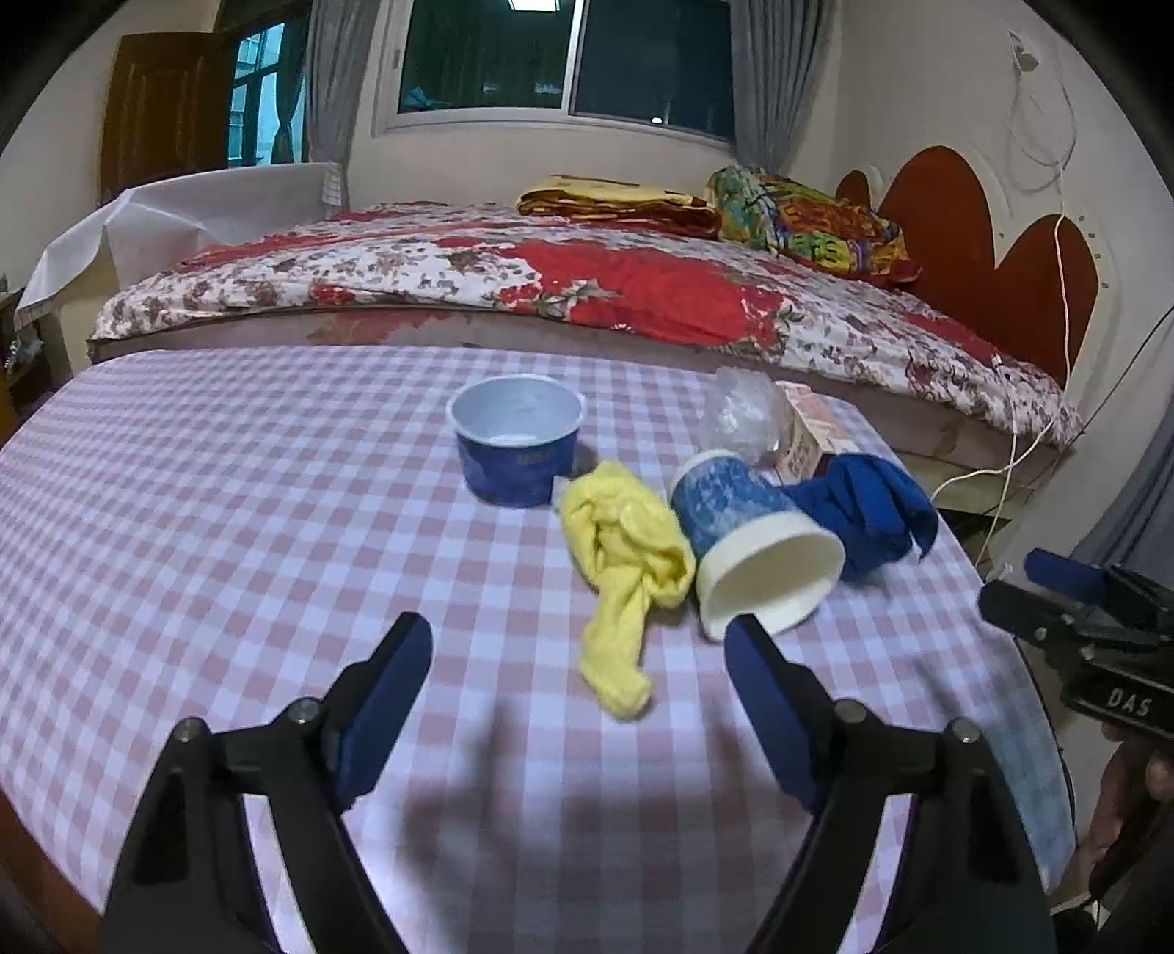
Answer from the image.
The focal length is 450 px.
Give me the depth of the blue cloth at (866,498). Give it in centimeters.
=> The depth is 19.7 cm.
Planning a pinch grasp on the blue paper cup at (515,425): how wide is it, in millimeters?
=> Just about 65 mm.
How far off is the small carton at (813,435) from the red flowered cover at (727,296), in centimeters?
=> About 27.2 cm apart.
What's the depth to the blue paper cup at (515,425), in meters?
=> I'd say 0.301 m.
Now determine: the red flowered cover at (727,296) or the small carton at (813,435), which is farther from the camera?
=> the red flowered cover
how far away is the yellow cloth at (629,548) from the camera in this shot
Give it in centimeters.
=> Maybe 18.7 cm.
